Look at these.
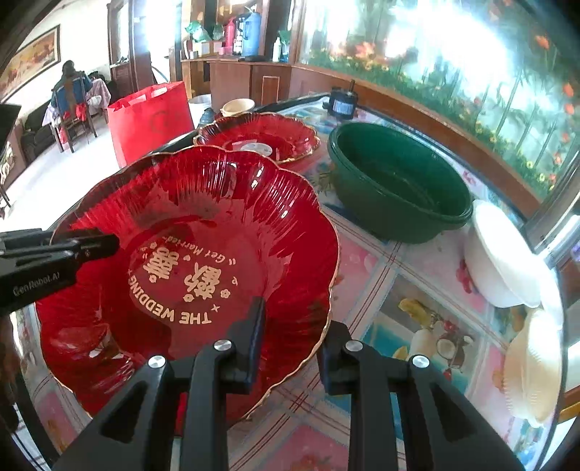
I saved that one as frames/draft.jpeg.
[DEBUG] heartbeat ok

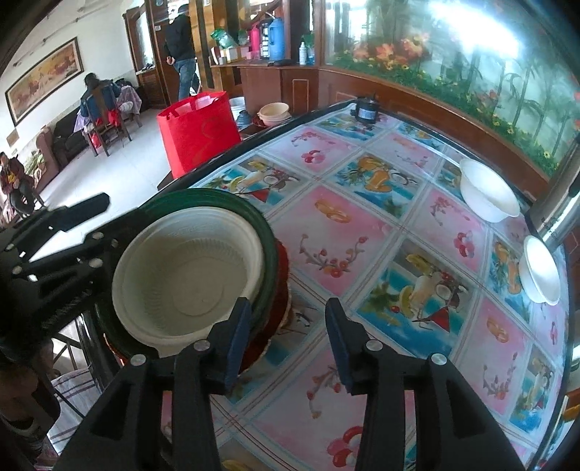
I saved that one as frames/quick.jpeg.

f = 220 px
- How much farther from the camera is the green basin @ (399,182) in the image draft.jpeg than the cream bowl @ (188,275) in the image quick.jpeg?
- 9.6 centimeters
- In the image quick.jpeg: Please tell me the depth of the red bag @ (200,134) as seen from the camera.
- ~56.0 centimeters
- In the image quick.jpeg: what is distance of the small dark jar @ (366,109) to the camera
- ~43.7 centimeters
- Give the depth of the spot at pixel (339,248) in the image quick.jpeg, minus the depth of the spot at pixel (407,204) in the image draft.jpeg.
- 8.7 centimeters
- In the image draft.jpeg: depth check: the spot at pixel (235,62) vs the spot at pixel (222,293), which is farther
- the spot at pixel (235,62)
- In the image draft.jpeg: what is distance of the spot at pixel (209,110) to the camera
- ~131.6 centimeters
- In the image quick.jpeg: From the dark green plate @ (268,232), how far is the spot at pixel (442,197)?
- ~31.9 centimeters
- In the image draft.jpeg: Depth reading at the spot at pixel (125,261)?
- ~15.2 centimeters
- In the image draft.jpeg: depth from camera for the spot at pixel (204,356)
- ~6.8 centimeters
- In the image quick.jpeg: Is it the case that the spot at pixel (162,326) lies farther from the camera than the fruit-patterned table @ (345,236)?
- no
